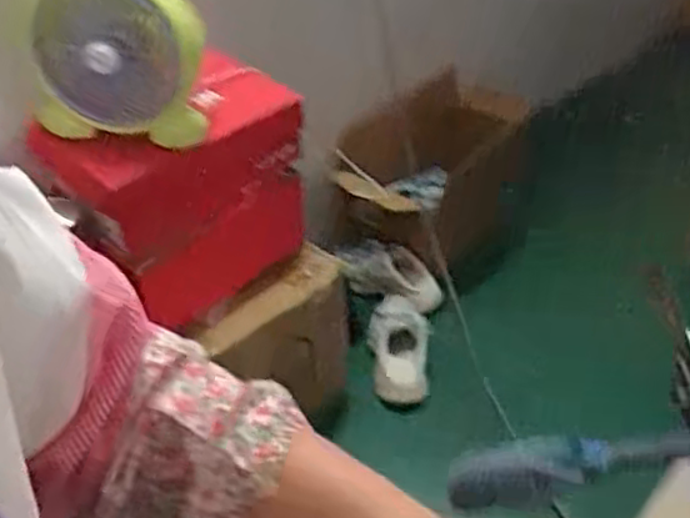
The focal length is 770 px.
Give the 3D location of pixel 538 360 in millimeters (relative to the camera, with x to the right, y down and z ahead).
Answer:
(401, 210, 1595)

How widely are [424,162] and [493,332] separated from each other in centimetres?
38.1

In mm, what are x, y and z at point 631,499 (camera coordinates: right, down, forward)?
(142, 119, 380)

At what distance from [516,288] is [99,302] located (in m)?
1.327

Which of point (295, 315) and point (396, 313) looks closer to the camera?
point (295, 315)

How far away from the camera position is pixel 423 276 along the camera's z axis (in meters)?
1.626

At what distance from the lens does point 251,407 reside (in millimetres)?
368

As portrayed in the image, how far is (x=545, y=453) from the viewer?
368 mm

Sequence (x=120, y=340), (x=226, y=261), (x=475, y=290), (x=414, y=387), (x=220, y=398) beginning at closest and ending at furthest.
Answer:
(x=120, y=340), (x=220, y=398), (x=226, y=261), (x=414, y=387), (x=475, y=290)

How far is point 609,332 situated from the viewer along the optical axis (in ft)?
5.062

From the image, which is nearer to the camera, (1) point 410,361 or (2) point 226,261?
(2) point 226,261

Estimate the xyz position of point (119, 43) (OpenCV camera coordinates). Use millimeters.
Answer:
(-288, -276, 985)

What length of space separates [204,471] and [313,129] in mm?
1325

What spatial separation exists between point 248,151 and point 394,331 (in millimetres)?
511

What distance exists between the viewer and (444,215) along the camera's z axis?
5.136 feet

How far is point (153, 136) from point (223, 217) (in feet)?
0.471

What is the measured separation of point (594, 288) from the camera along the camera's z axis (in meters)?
1.502

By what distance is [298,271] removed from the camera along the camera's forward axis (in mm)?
1212

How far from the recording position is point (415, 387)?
4.457ft

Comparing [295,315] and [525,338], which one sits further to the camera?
[525,338]

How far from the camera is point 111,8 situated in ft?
3.181

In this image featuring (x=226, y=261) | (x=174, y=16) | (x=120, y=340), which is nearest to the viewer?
(x=120, y=340)

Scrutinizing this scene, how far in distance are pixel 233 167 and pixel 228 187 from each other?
0.102ft
